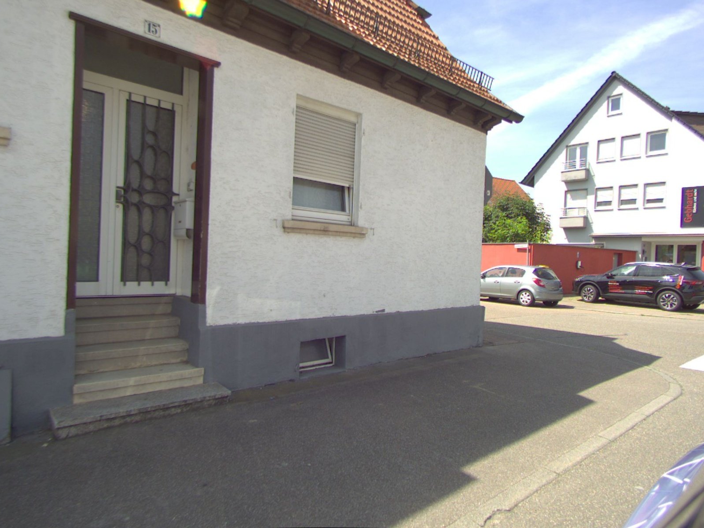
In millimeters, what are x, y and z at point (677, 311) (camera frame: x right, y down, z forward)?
(10869, 1533, 15355)

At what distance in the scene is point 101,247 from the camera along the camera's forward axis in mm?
4195

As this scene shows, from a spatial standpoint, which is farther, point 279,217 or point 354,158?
point 354,158

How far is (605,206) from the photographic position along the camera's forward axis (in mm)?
26809

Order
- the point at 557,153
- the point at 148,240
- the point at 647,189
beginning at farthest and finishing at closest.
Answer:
the point at 557,153, the point at 647,189, the point at 148,240

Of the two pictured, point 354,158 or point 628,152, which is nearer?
point 354,158

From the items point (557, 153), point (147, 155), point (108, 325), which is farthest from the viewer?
point (557, 153)

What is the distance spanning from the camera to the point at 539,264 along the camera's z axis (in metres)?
16.5

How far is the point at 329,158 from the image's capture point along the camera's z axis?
527cm

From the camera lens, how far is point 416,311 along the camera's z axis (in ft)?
20.5

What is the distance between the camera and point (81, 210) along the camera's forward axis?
4093 mm

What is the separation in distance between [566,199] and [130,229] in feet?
95.1

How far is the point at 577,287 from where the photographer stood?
18.5m

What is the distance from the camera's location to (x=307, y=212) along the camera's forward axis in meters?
5.16

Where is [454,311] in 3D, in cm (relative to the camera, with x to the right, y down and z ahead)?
(158, 71, 690)

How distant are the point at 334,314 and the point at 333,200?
1424 mm

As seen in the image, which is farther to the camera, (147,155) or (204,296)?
(147,155)

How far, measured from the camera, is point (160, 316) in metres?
4.54

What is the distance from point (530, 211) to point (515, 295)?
9.10 meters

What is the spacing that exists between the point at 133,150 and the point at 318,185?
216 cm

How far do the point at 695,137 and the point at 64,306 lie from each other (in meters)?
29.0

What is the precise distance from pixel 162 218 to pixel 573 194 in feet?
94.1

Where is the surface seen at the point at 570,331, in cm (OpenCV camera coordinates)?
(464, 137, 967)
